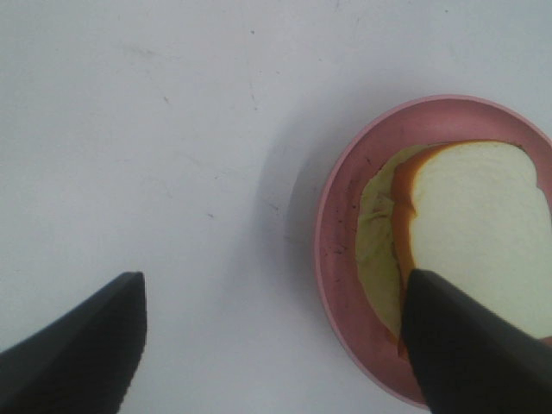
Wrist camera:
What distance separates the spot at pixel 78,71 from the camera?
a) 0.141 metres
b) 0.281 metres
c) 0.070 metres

b

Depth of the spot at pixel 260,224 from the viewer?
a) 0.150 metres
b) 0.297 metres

b

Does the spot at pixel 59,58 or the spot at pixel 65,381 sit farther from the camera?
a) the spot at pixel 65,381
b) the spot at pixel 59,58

b

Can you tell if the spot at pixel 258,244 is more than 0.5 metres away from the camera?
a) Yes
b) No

b

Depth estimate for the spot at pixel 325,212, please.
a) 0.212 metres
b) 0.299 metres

b

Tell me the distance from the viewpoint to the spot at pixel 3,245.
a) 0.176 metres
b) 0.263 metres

b

